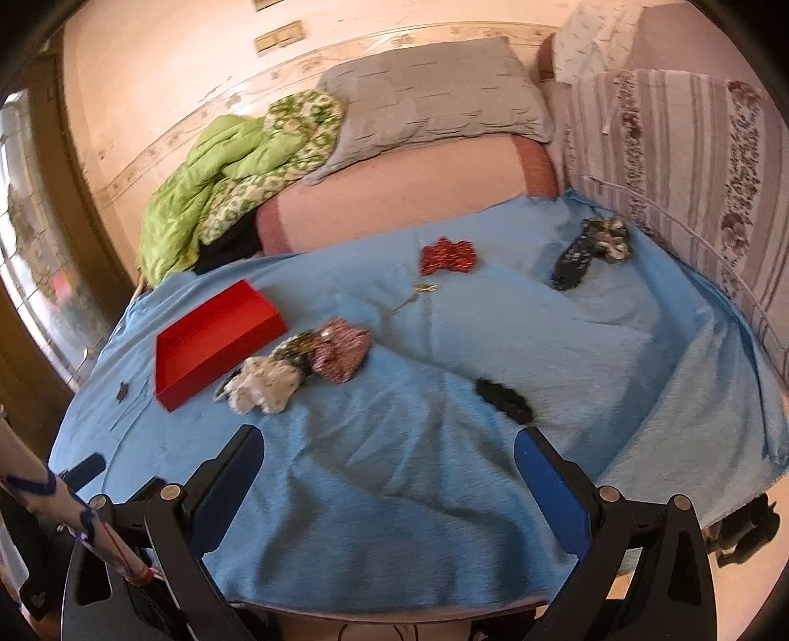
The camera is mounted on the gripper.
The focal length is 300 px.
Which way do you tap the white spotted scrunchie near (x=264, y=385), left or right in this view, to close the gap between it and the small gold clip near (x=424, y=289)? right
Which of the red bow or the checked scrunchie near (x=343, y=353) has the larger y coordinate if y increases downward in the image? the checked scrunchie
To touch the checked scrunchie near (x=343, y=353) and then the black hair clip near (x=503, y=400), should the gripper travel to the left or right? right
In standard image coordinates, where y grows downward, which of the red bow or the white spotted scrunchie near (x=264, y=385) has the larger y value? the white spotted scrunchie
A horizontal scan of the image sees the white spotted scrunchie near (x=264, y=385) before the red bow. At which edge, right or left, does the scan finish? right
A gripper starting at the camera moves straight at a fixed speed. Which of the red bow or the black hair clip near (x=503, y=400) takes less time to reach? the black hair clip
